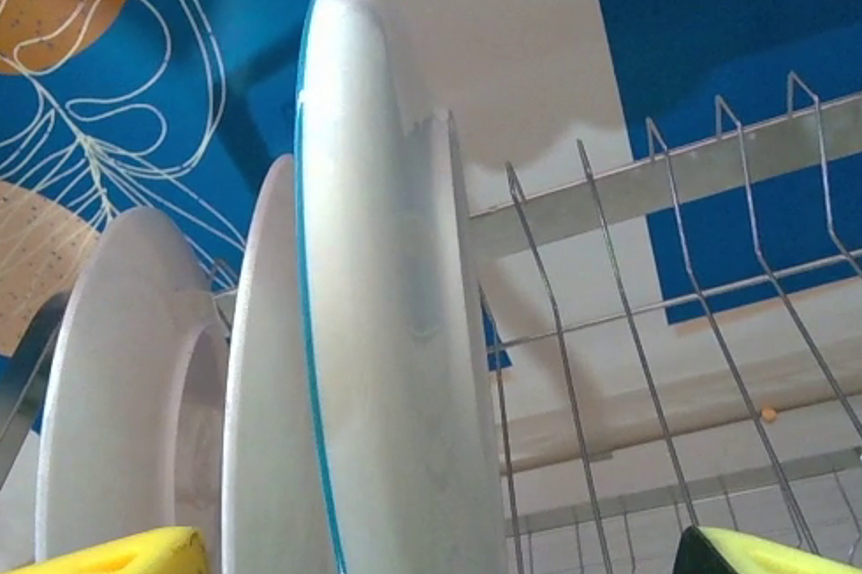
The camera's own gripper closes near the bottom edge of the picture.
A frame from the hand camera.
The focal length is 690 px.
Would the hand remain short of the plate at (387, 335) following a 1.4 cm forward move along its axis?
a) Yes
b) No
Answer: a) Yes
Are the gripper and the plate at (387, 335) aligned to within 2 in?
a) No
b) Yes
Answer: b) Yes
